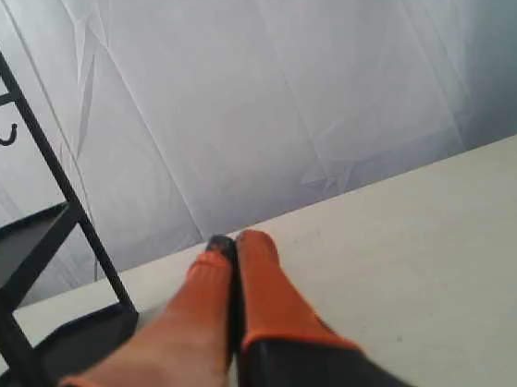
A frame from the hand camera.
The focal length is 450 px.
The lateral shift required before the jaws line up with the rack @ (x=0, y=267) is two hundred eleven millimetres to the left.
Relative to the camera, the rack @ (x=0, y=267) sits at a depth of four hundred fourteen millimetres.
